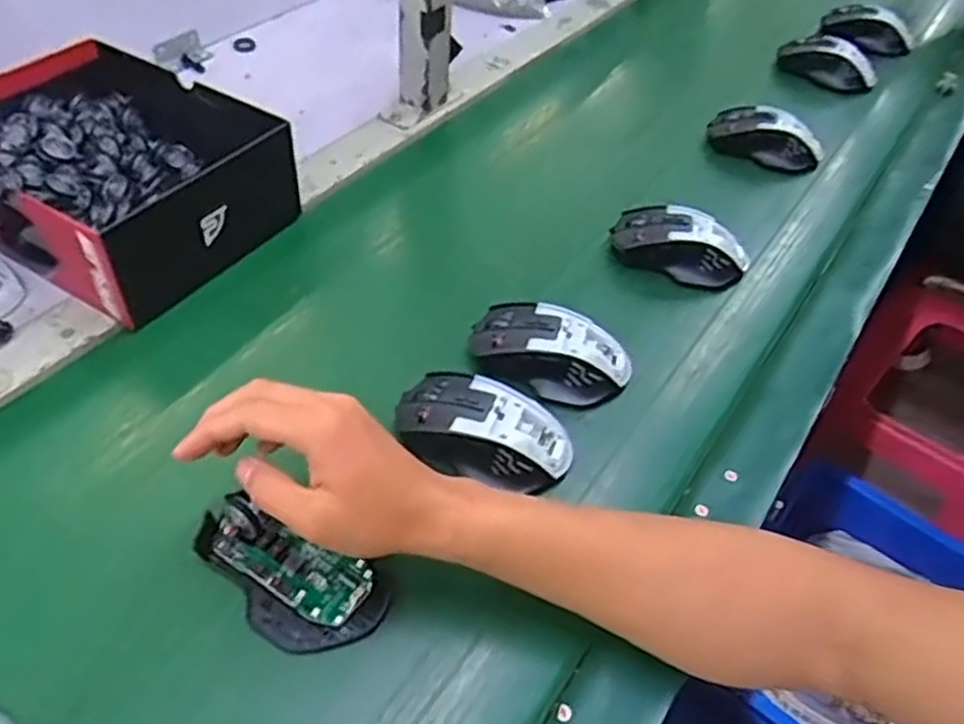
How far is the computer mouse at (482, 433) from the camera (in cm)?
50.3
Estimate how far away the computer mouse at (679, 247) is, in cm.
65.5
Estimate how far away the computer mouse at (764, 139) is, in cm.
78.7
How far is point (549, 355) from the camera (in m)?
0.540
